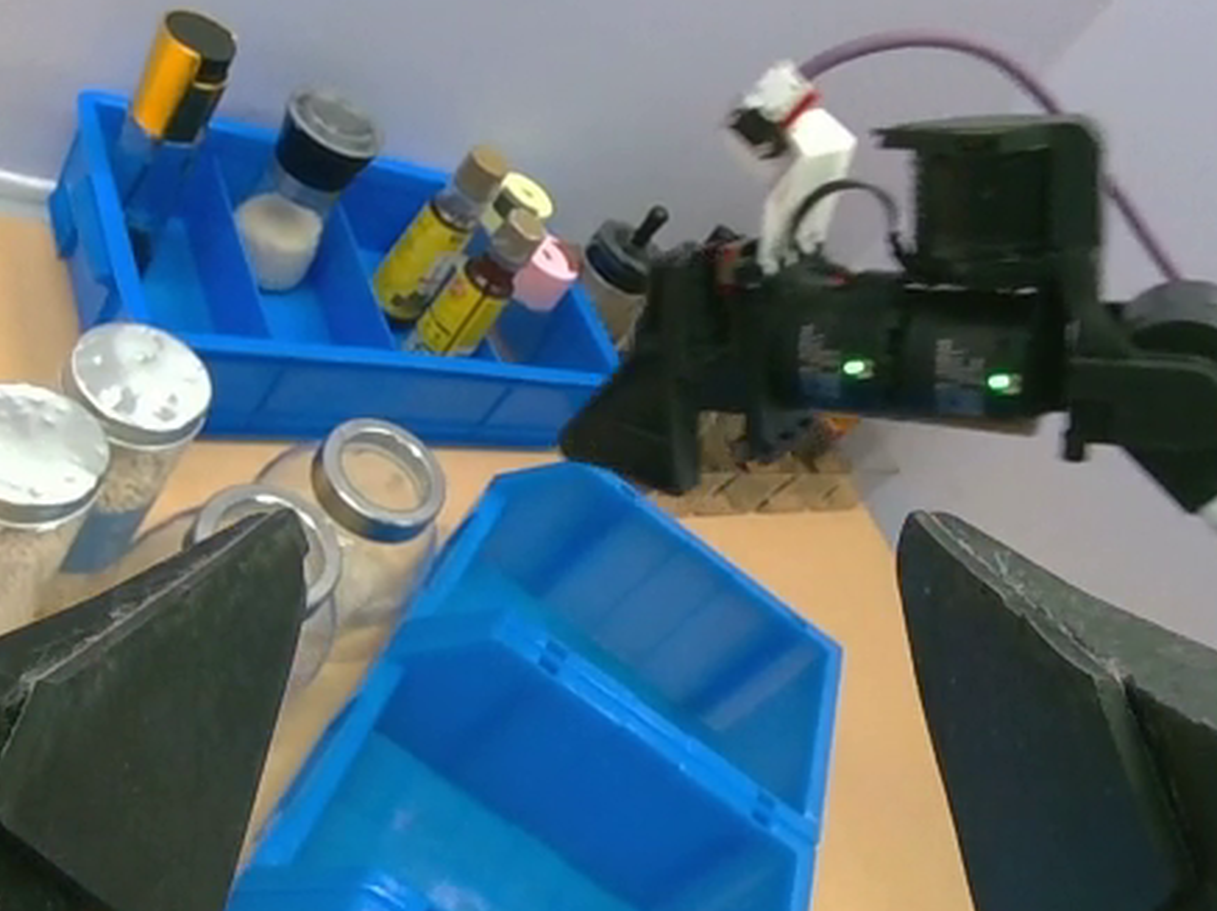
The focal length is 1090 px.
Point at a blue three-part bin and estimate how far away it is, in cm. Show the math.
Location: (538, 853)
Opposite edges: (309, 755), (819, 826)
Span in pixels = √((819 - 309)² + (826 - 755)²) = 515 px
Real span ≈ 25.8 cm
Depth = focal length × real span / span in pixels = 1090 × 25.8 / 515 = 54.6 cm
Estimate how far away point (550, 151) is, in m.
0.85
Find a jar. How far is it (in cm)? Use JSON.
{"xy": [18, 458], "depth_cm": 38.7}
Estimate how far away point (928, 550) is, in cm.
13.7
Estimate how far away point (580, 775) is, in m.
0.56
